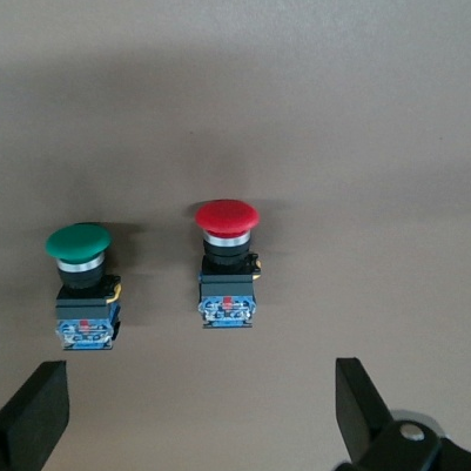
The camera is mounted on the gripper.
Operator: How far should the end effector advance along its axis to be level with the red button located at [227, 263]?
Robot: roughly 0.119 meters
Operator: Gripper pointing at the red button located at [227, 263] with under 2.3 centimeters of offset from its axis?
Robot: yes
